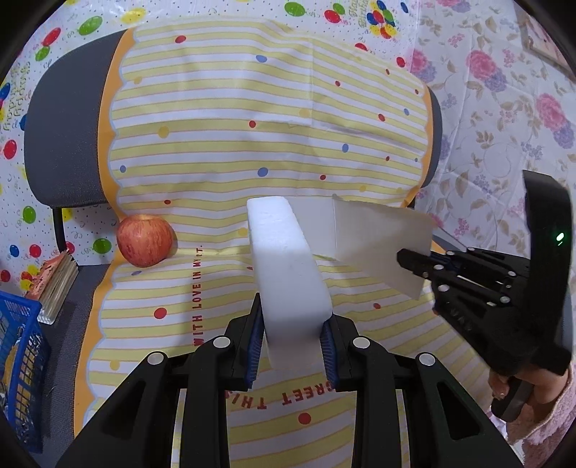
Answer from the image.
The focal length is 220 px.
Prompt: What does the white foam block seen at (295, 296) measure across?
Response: 30 mm.

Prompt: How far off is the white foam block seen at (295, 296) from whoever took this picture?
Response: 91 mm.

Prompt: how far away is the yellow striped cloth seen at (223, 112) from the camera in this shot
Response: 223 mm.

